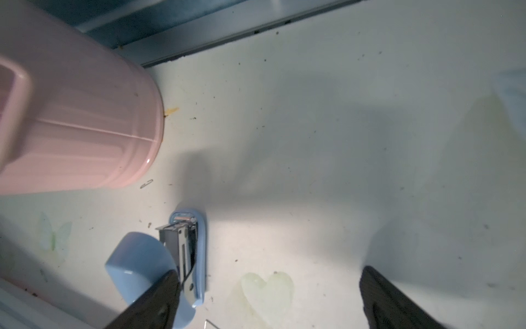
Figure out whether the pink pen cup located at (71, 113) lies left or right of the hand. For the pink pen cup located at (71, 113), it's left.
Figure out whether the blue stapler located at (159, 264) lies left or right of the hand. For the blue stapler located at (159, 264), it's left.
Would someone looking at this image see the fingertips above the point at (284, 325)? Yes.
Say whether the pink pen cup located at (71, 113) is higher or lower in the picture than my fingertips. In the picture, the pink pen cup located at (71, 113) appears higher than the fingertips.
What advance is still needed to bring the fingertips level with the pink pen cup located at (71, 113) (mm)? 17 mm ahead.
